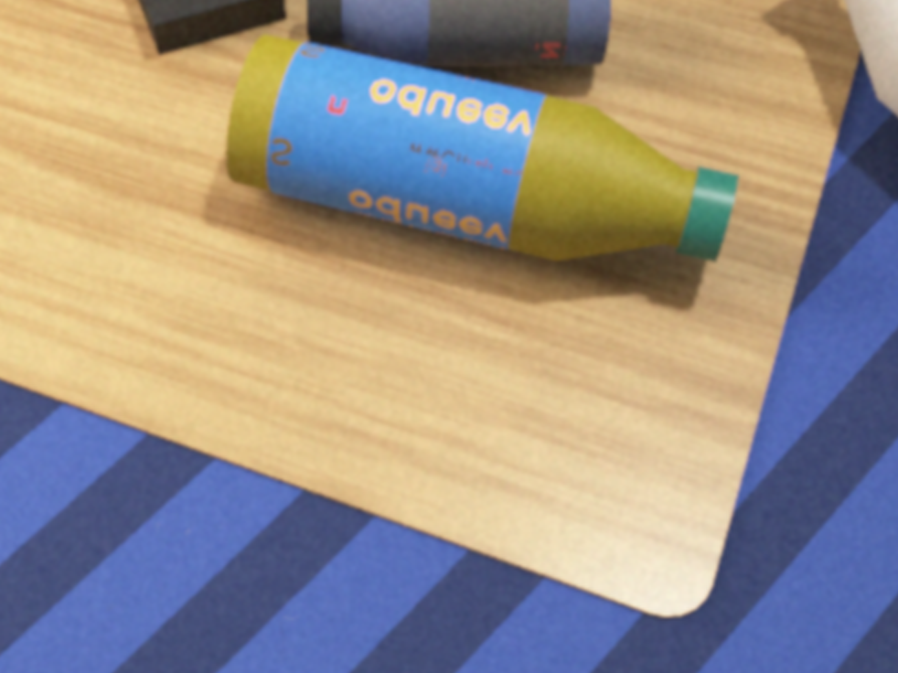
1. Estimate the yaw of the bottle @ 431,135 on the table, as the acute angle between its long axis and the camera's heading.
79°
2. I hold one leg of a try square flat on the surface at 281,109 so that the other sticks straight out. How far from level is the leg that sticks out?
58°
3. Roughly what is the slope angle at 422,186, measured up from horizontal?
64°
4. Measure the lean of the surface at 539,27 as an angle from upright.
26°
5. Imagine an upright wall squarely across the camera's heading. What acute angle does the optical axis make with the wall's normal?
60°
